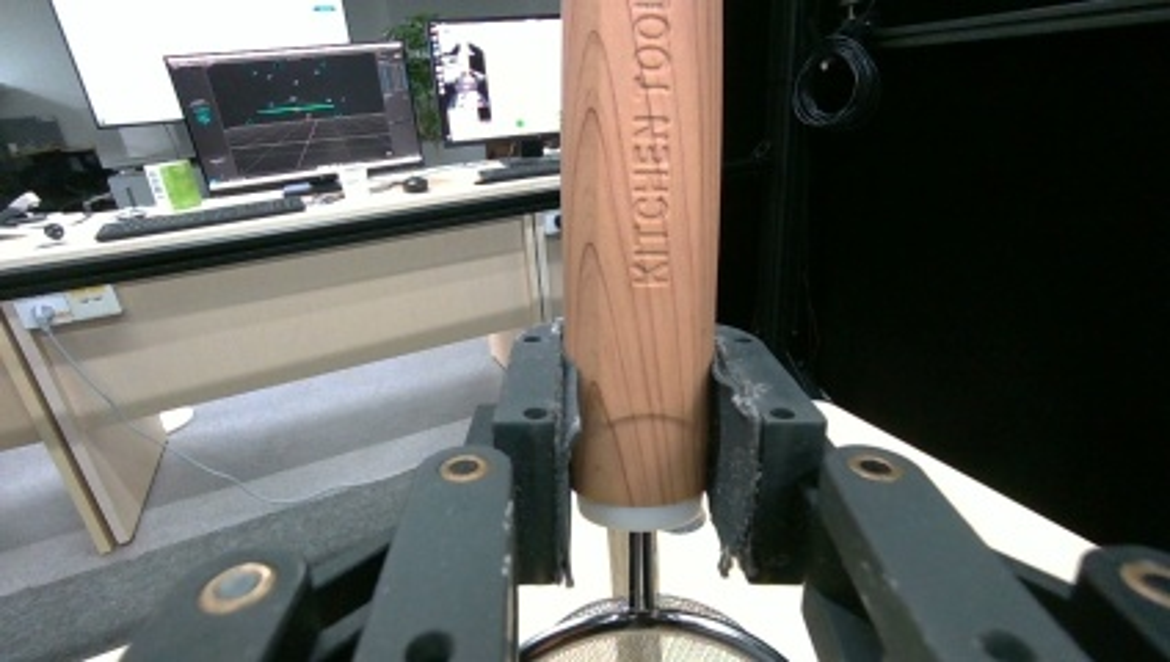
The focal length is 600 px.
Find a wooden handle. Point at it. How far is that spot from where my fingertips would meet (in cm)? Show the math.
Where the fingertips would meet: pixel (636, 371), depth ≈ 11.4 cm
Wooden handle: pixel (644, 45), depth ≈ 8.7 cm
Ahead = object depth - fingertip depth = 8.7 - 11.4 = -2.7 cm
Right of the fingertips ≈ -0.1 cm
Down from the fingertips ≈ -4.9 cm
Straight-line distance = √(ahead² + right² + down²) = √((-2.7)² + (-0.1)² + (-4.9)²) = 5.6 cm
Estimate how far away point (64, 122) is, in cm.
350.7
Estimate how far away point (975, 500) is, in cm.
51.1
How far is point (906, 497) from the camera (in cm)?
6.7
